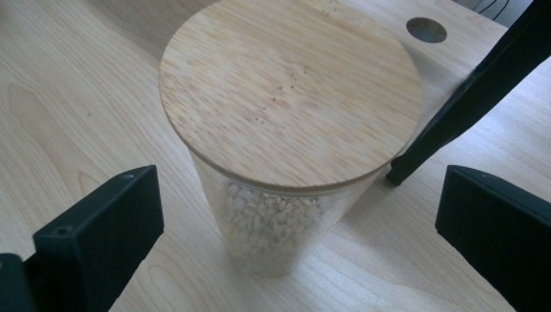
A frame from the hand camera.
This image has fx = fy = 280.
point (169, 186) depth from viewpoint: 0.223 metres
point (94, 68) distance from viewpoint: 0.282 metres
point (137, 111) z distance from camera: 0.259 metres
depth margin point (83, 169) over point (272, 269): 0.066 metres
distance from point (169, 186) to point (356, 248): 0.150 metres
